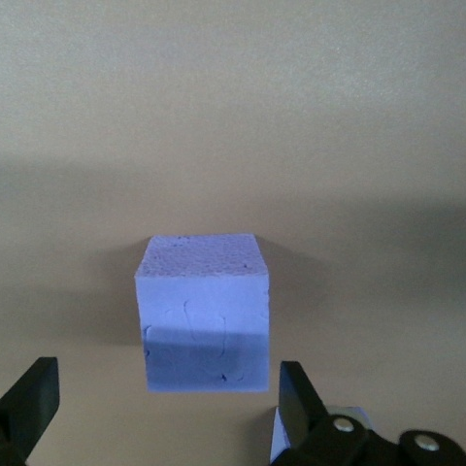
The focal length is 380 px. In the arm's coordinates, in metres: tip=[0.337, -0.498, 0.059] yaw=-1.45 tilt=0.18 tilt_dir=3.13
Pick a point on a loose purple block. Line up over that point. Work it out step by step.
Loose purple block: at (205, 310)
Going straight down, the gripper lands at: (171, 368)
Error right in the image ≈ 0.017 m
Error up in the image ≈ 0.029 m
Image right, in the arm's axes = (cos(yaw), sin(yaw)) = (cos(-1.45), sin(-1.45)) = (0.121, -0.993)
Image up, in the arm's axes = (-sin(yaw), cos(yaw)) = (0.993, 0.121)
Move = error right × image right + error up × image up = 0.017 × (0.121, -0.993) + 0.029 × (0.993, 0.121) = (0.031, -0.013) m
New position = tip + move = (0.337, -0.498) + (0.031, -0.013) = (0.368, -0.511) m
Distance to move = √(0.031² + (-0.013)²) = 0.034 m
Lined up already (within 0.02 m)? 0.034 ≥ 0.02, so no
